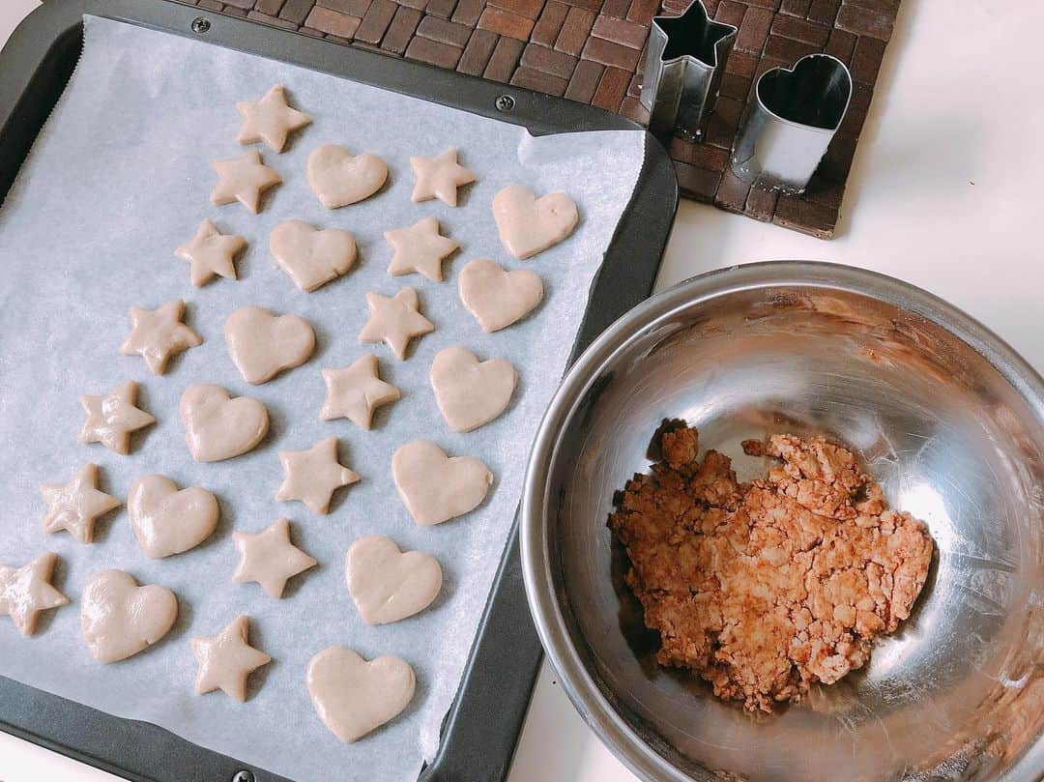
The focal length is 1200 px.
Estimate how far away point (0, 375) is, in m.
0.46
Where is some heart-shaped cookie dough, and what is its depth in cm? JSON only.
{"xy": [357, 690], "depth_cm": 40.7}
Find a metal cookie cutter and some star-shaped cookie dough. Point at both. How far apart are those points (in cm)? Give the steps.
Metal cookie cutter: at (793, 123), depth ≈ 43.1 cm
Star-shaped cookie dough: at (313, 475), depth ≈ 43.3 cm
Gap across the image ≈ 21.3 cm
Depth gap = 43.3 - 43.1 = 0.2 cm
Straight-line distance = sqrt(gap across the image^2 + depth gap^2) = sqrt(21.3^2 + 0.2^2) = 21.3 cm
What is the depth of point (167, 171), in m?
0.48
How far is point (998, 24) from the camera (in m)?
0.49
